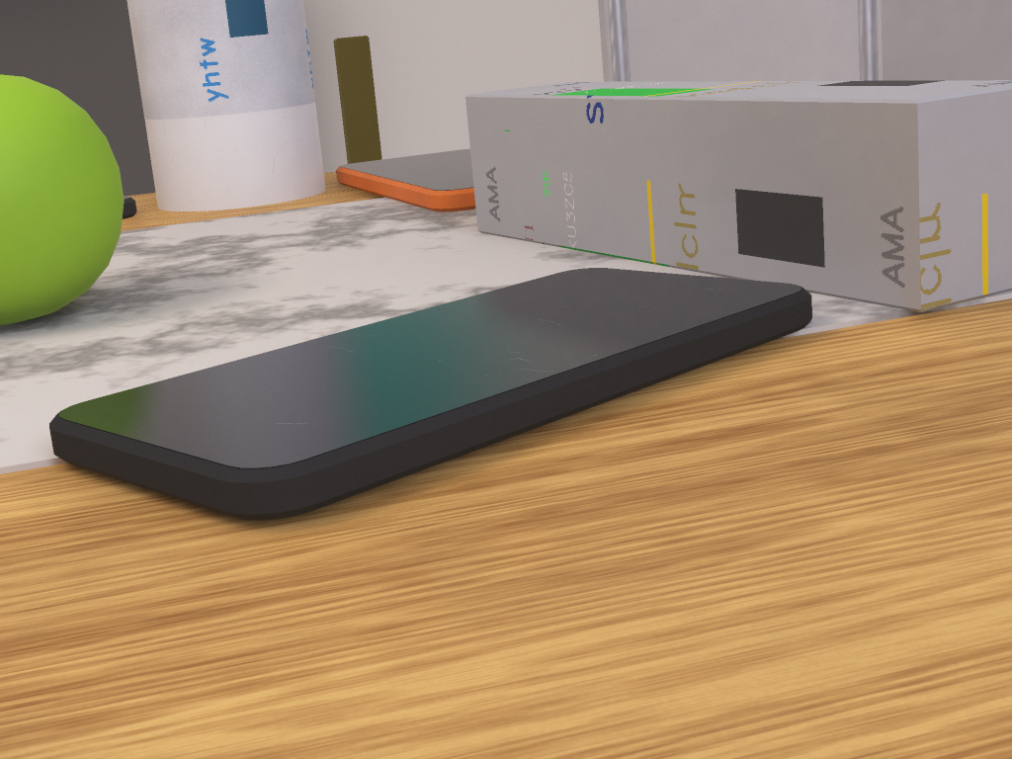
Query: Pixel (879, 433) closer than the box at (762, 180)?
1: Yes
2: No
Result: 1
Query: Who is nearer to the camera, pixel (658, 292) or the phone at (416, 387)?
1: the phone at (416, 387)
2: pixel (658, 292)
Result: 1
Query: Based on this photo, what's the distance between the phone at (416, 387) and pixel (286, 486)?
1: 1.8 inches
2: 1.2 inches
Result: 1
Query: Which object lies further away from the lens, pixel (646, 266) or pixel (286, 486)?
1: pixel (646, 266)
2: pixel (286, 486)
Result: 1
Query: How far is pixel (646, 266) to the box at (762, 180)?
1: 3.2 inches
2: 6.9 inches
3: 2.2 inches
4: 4.7 inches
Result: 3
